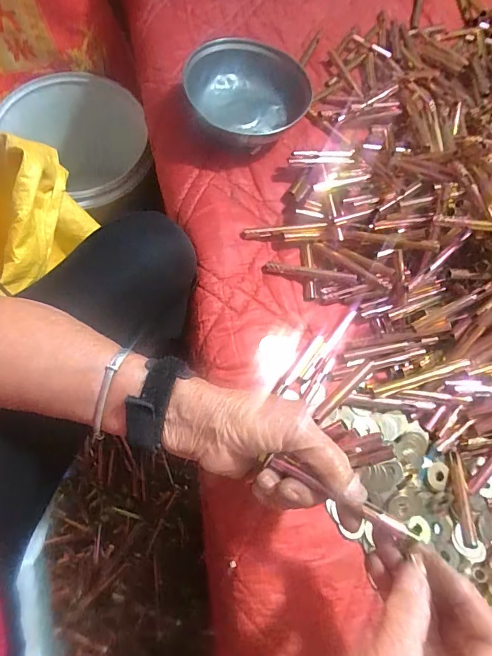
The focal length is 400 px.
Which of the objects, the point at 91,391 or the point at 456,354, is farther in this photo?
the point at 456,354

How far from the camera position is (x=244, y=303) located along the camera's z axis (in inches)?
15.63

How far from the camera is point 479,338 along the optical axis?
38.2 cm

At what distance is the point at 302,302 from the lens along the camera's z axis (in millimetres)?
408

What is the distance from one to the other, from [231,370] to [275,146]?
0.868ft

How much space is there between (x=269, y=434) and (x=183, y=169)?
31.5 centimetres

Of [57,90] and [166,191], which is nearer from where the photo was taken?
[166,191]

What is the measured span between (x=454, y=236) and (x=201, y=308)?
0.834ft

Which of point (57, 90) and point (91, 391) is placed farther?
point (57, 90)

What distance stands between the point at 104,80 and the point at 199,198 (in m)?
0.487

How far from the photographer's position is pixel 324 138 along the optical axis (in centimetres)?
47.8

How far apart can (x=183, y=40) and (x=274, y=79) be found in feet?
0.538

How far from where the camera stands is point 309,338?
0.400 metres

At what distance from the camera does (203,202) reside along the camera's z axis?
1.381 ft

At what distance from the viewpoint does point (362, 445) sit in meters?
0.275

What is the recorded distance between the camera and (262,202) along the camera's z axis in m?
0.436

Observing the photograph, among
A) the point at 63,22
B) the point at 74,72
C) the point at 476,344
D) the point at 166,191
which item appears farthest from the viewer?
the point at 74,72

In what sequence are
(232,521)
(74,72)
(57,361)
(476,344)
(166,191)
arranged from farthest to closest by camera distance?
1. (74,72)
2. (166,191)
3. (476,344)
4. (232,521)
5. (57,361)

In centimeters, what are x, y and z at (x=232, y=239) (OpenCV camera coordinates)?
(-1.5, -9.4, 41.2)

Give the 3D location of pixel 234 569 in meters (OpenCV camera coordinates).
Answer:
(-0.011, 0.193, 0.341)

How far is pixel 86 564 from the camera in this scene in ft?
2.098

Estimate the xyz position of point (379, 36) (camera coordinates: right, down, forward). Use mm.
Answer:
(188, -414, 542)

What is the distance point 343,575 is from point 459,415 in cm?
17.0
